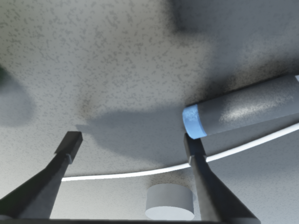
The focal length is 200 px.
camera range to the marker located at (244, 107): 9 cm.
camera range to the spot at (280, 168): 16 cm.
camera range to the cylinder located at (169, 202): 18 cm.
camera range to the spot at (72, 203): 25 cm.
camera range to the spot at (108, 124): 13 cm.
camera range to the spot at (126, 205): 24 cm.
estimated depth of the spot at (158, 143): 15 cm.
